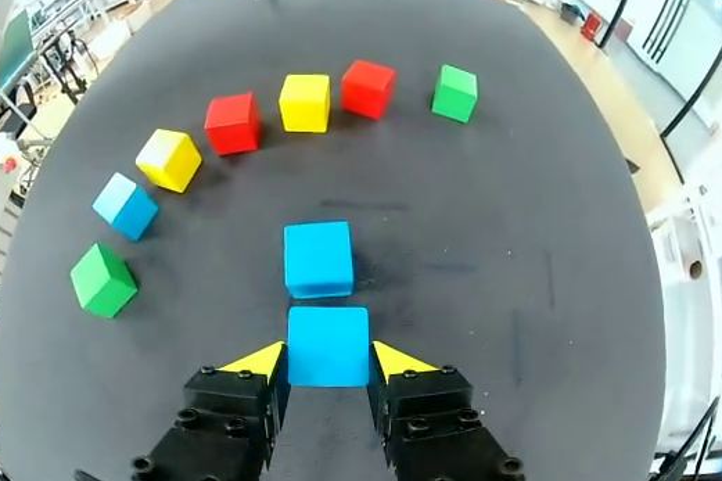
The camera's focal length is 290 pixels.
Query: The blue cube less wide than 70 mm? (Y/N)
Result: Y.
